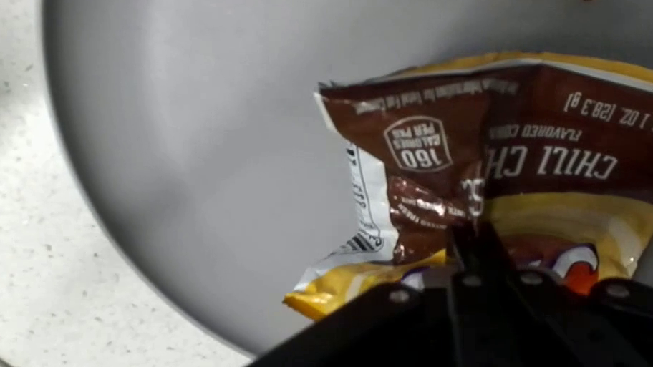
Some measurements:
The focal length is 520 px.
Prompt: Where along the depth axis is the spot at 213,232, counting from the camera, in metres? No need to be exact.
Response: 0.23

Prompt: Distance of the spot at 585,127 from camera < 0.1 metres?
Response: nope

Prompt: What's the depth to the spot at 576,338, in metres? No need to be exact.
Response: 0.09

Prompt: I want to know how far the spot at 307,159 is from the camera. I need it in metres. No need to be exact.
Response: 0.22

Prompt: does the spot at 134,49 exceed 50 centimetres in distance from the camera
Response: nope

